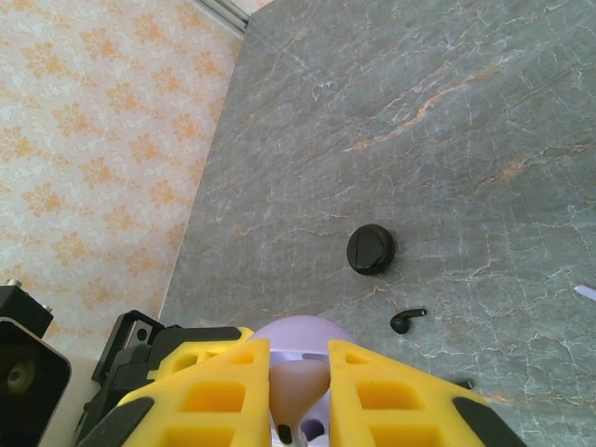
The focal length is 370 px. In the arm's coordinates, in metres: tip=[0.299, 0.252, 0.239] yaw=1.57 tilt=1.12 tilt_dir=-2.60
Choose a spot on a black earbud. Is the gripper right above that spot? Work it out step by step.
Black earbud: pixel (400, 321)
Where the gripper would land: (303, 357)
Gap right in the picture: about -0.100 m (measured parallel to the ground, though from here the point appears right of the landing spot)
Gap up in the picture: about 0.043 m
Picture right, in the arm's axes = (cos(yaw), sin(yaw)) = (cos(1.57), sin(1.57)) = (0.001, 1.000)
Picture up, in the arm's axes = (-sin(yaw), cos(yaw)) = (-1.000, 0.001)
Move = gap right * picture right + gap up * picture up = -0.100 * (0.001, 1.000) + 0.043 * (-1.000, 0.001) = (-0.043, -0.100) m
Target = tip + move = (0.299, 0.252) + (-0.043, -0.100) = (0.256, 0.152) m
Length of the move = sqrt((-0.043)^2 + (-0.100)^2) = 0.109 m
Lined up (within 0.02 m)? 0.109 >= 0.02, so no
